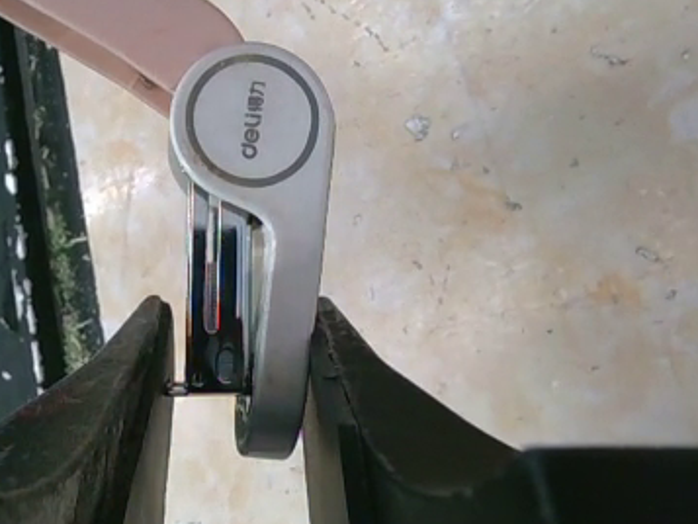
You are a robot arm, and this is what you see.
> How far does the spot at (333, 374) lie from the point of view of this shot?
approximately 104 mm
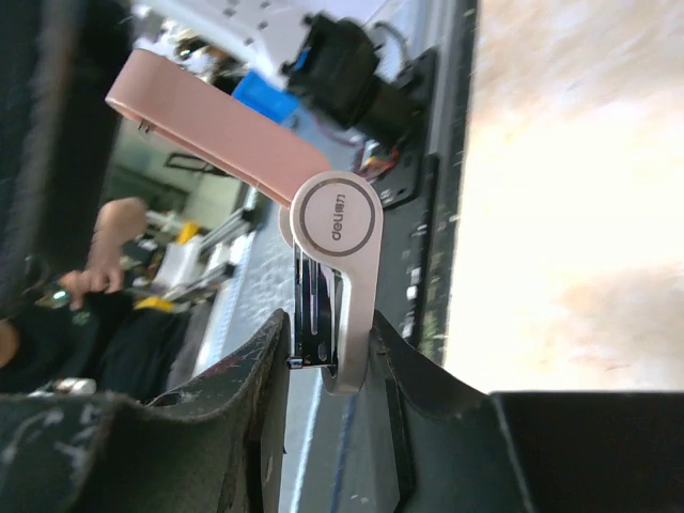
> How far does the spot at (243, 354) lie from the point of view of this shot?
approximately 99 mm
